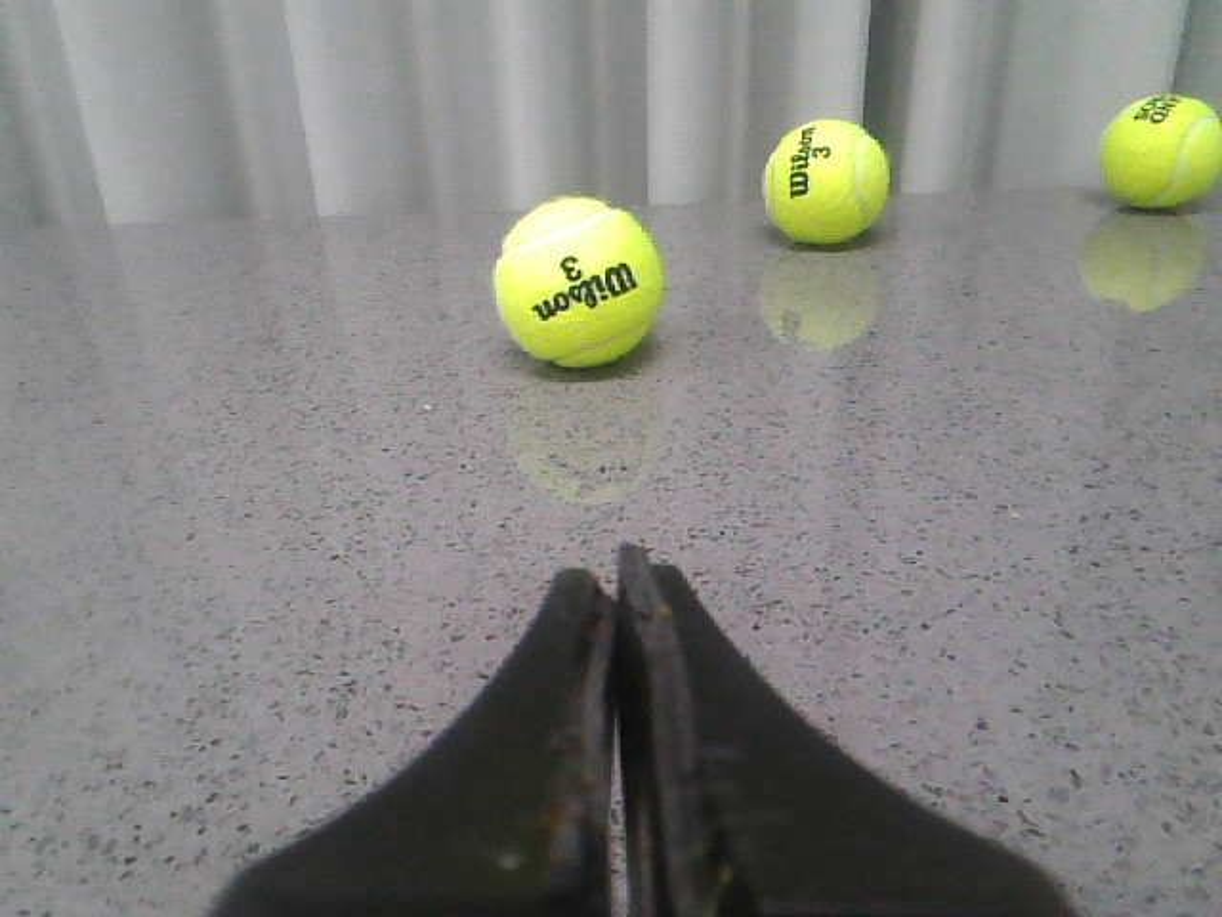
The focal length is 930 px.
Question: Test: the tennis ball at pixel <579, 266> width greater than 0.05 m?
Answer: Yep

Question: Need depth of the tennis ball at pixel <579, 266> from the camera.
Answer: Approx. 0.356 m

